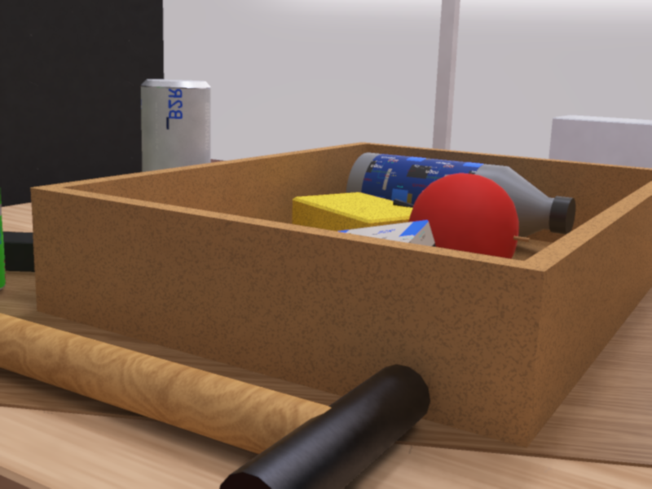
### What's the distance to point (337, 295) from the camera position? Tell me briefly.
Point (337, 295) appears at a camera distance of 35.7 centimetres.

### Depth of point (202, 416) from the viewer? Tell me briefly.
Seen from the camera, point (202, 416) lies at a depth of 30.8 centimetres.

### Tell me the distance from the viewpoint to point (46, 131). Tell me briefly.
In camera coordinates, point (46, 131) has a depth of 93.8 centimetres.

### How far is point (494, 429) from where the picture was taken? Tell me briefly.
Relative to the camera, point (494, 429) sits at a depth of 32.8 centimetres.

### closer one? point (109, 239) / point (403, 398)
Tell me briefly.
From the camera's viewpoint, the closer of point (109, 239) and point (403, 398) is point (403, 398).

